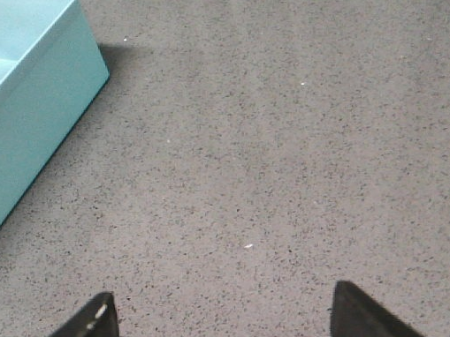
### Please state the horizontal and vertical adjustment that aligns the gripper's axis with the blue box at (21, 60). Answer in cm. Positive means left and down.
[18.6, -5.0]

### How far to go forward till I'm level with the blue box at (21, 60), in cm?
32.0

